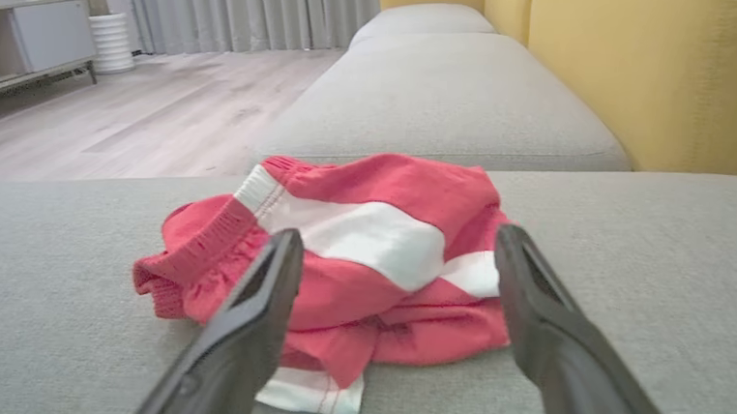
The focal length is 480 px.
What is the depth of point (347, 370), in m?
0.222
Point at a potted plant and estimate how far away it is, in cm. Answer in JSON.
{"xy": [109, 31], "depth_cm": 297.6}
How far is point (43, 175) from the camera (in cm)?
154.6
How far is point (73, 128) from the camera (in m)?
2.022
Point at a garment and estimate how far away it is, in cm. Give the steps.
Location: (397, 217)
Edges: (318, 165), (324, 413)
Span in the image = sqrt((324 - 318)**2 + (413 - 165)**2) = 248 px
Actual span ~ 11.8 cm
Depth = focal length * actual span / span in the image = 480 * 11.8 / 248 = 22.8 cm
